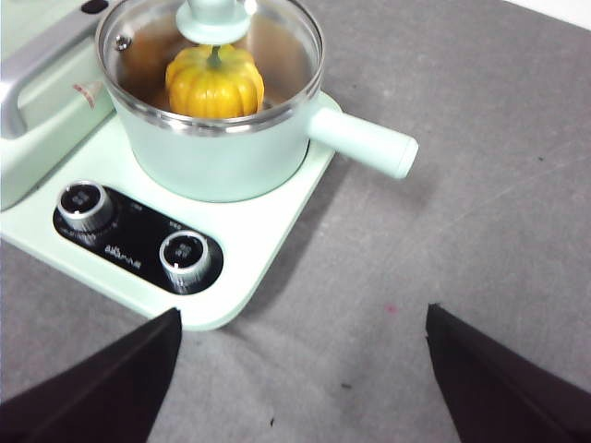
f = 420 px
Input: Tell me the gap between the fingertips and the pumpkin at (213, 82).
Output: It's 0.259 m.
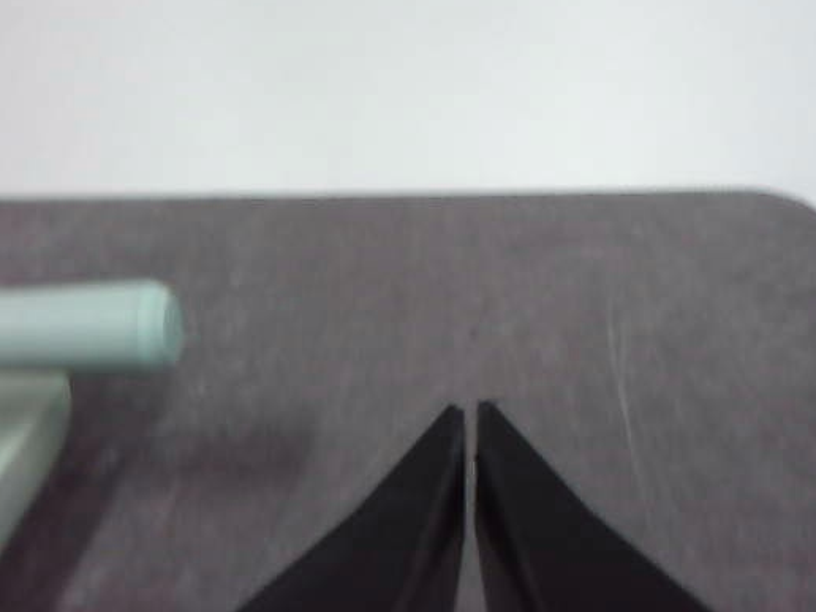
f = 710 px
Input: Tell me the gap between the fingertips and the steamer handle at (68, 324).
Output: It's 0.184 m.
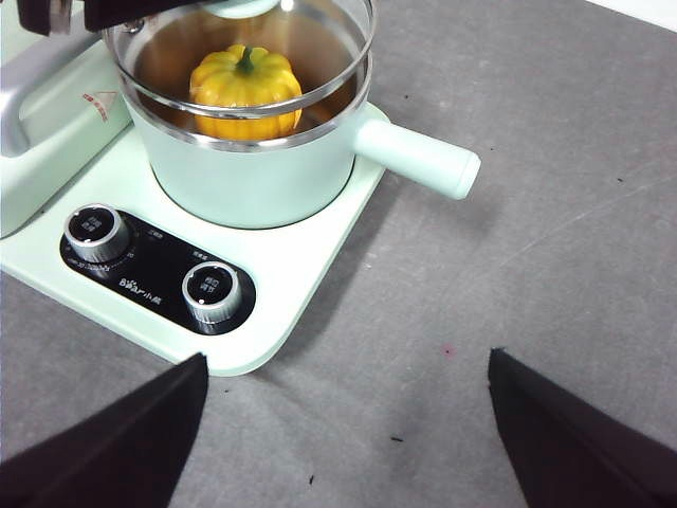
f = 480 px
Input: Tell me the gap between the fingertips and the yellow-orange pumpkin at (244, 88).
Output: It's 0.261 m.
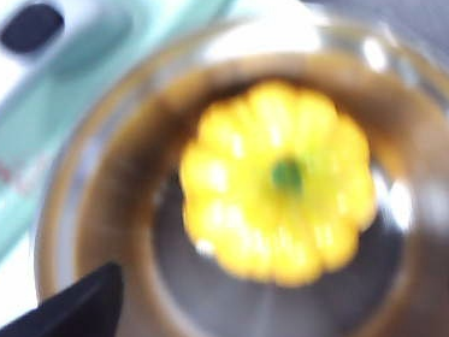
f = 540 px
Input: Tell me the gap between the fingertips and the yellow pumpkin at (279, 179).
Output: It's 0.079 m.
